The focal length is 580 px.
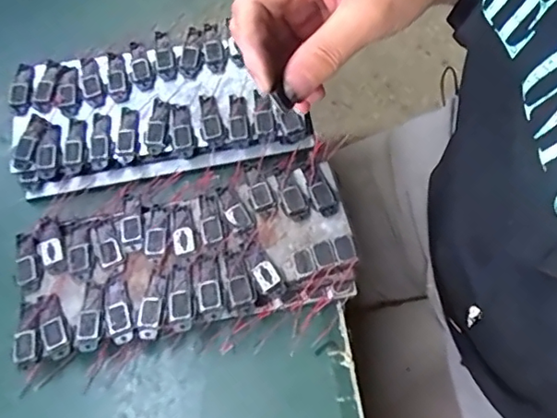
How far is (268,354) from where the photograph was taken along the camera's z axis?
344mm

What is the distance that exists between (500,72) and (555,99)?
0.134ft

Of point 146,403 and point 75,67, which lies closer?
point 146,403

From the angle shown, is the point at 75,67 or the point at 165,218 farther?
the point at 75,67

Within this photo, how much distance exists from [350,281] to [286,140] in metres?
0.106

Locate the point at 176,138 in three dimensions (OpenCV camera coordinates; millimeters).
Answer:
(-68, -48, 393)

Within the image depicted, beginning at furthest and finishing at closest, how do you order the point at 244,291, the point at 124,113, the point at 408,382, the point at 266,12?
the point at 408,382 > the point at 124,113 > the point at 244,291 > the point at 266,12

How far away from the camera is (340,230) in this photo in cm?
35.5

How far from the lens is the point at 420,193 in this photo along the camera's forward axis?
50.2cm

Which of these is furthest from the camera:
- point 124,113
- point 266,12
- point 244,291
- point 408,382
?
point 408,382

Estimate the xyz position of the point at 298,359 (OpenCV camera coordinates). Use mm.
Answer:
(12, 88, 346)

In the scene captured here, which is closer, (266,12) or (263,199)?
(266,12)

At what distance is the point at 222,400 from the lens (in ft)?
1.121

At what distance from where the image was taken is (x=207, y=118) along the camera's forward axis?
39.5 cm

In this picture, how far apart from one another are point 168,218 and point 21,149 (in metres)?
0.120

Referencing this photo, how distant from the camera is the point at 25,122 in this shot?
422 millimetres

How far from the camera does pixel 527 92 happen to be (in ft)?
0.872

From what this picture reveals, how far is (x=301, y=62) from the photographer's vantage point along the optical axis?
0.279 m

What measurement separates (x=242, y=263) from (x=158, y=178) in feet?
0.305

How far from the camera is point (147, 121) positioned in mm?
398

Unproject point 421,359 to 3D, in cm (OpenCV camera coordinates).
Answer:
(11.4, 11.9, 46.0)

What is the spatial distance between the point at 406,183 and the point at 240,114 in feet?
0.622

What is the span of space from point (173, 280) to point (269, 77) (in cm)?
14.4
